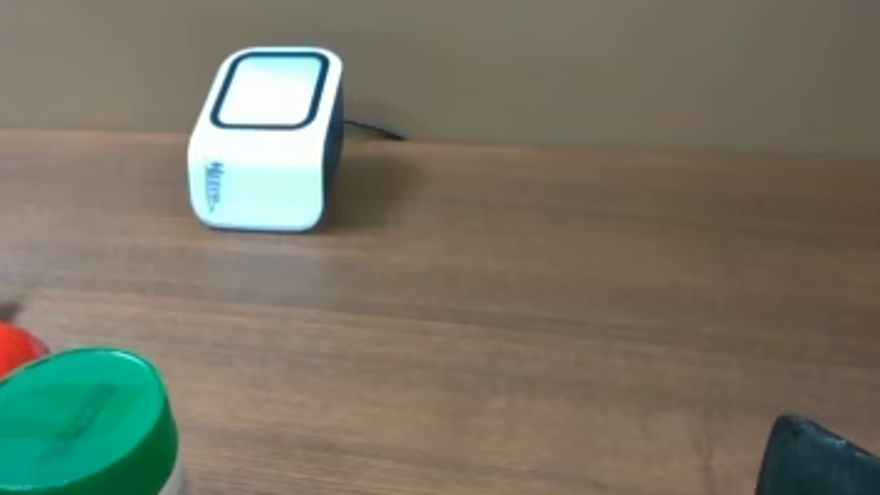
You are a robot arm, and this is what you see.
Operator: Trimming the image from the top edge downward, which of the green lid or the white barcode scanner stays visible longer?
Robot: the green lid
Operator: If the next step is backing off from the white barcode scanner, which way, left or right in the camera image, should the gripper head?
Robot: right
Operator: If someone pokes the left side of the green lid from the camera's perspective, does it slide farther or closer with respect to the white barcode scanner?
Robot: closer
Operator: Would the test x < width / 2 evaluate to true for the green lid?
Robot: yes
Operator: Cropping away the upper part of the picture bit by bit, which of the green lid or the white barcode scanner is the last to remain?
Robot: the green lid
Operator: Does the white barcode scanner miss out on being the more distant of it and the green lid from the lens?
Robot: no
